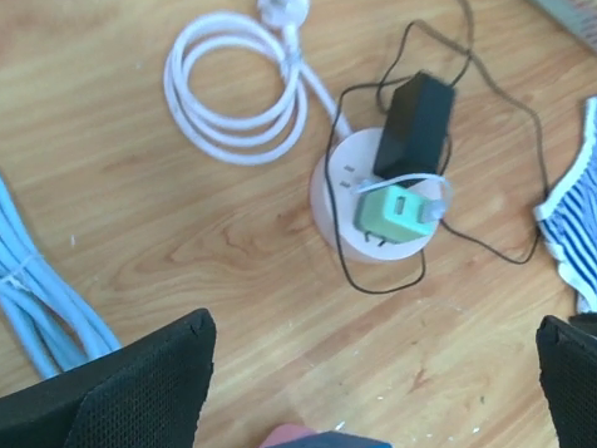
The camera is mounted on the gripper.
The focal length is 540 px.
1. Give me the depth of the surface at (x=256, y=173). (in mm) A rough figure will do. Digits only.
402
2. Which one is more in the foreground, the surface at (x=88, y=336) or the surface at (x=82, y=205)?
surface at (x=88, y=336)
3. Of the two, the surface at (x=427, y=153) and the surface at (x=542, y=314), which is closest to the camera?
surface at (x=427, y=153)
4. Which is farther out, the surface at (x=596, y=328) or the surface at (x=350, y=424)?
surface at (x=350, y=424)
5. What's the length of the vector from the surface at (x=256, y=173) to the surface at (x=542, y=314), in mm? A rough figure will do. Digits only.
291
